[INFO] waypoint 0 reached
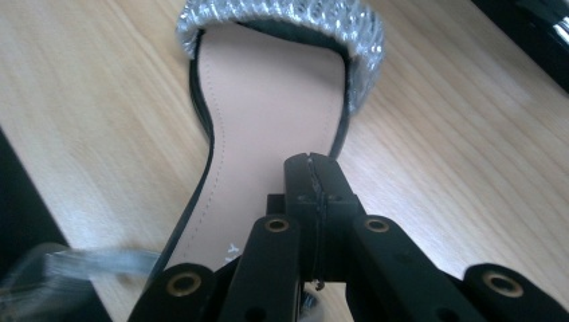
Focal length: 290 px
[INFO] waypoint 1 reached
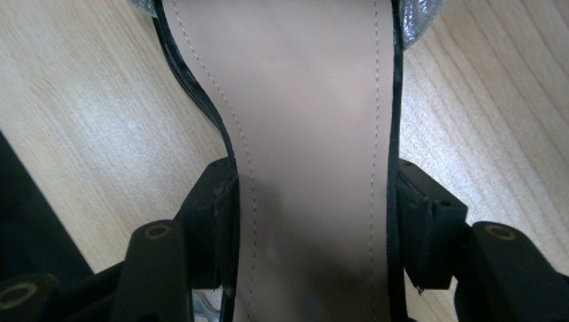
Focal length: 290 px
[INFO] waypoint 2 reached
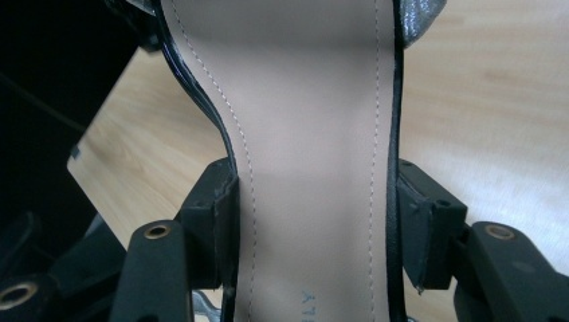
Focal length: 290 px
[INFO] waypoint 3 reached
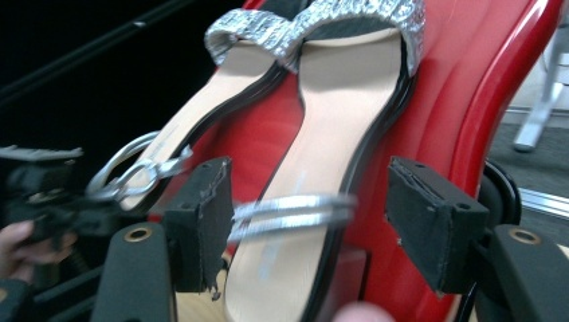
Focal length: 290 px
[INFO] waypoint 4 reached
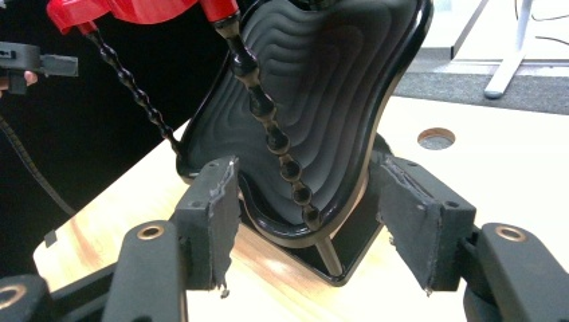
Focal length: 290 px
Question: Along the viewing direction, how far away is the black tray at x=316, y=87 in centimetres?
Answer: 31.8

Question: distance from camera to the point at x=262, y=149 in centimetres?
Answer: 34.2

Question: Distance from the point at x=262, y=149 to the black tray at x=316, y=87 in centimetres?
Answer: 9.3

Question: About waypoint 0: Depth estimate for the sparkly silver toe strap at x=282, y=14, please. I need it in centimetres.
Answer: 13.0

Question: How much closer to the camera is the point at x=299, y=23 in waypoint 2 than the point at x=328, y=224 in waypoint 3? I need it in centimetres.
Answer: 8.0

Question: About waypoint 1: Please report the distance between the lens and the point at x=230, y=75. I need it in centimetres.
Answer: 9.1

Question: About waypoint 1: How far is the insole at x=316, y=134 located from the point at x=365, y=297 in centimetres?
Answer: 5.0

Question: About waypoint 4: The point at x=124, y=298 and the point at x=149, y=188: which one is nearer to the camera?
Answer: point at x=124, y=298

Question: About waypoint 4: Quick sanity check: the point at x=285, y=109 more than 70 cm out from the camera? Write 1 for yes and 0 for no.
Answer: 0

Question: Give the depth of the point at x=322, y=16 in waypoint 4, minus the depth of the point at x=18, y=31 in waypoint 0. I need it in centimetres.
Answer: 17.6

